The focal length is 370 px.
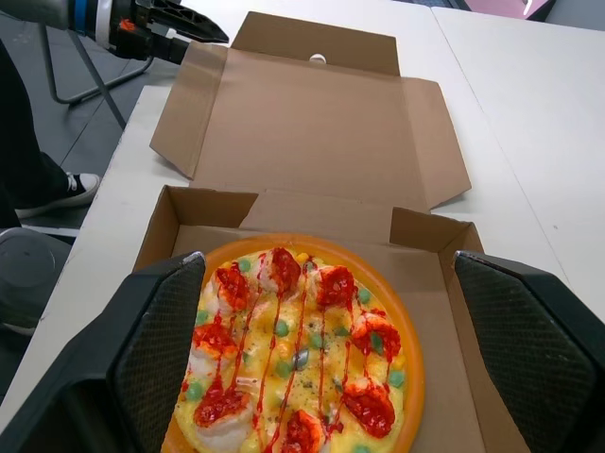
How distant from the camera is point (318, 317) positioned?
0.815 feet

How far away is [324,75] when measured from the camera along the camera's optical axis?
45.4 centimetres

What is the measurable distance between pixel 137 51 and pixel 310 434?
0.387 meters

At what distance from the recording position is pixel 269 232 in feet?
0.997

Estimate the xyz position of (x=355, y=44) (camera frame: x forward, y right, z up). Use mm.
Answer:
(465, 66, 232)

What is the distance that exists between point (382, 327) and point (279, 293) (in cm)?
7.2

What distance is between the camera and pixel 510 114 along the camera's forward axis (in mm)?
463

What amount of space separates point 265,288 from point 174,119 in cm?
19.3

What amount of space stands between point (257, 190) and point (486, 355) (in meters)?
0.265

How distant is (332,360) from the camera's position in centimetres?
23.3

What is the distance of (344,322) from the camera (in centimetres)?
24.9

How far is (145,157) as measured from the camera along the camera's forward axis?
33.6 cm

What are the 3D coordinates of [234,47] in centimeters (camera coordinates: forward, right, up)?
(45.4, -8.5, 22.3)

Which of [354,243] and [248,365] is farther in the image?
[354,243]

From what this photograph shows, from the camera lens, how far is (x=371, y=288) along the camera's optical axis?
0.878 feet

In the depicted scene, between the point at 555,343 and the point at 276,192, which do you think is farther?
the point at 276,192

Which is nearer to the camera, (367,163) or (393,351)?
(393,351)
